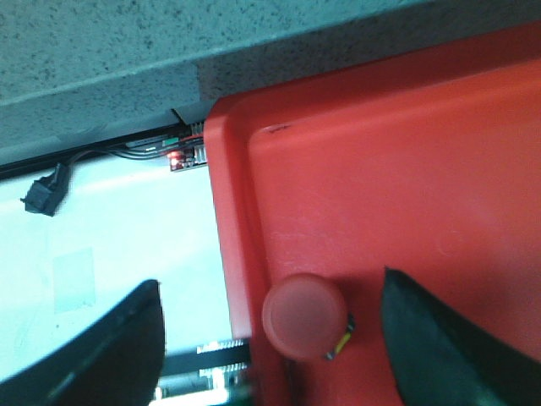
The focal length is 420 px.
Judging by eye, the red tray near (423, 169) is 271mm from the camera.
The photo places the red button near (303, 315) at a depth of 182mm.
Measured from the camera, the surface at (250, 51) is 213mm away.
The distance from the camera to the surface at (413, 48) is 233mm.
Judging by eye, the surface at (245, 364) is 193mm from the camera.
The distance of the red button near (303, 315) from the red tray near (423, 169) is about 141mm.
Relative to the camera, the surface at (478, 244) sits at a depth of 251mm.
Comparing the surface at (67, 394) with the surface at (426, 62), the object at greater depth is the surface at (426, 62).
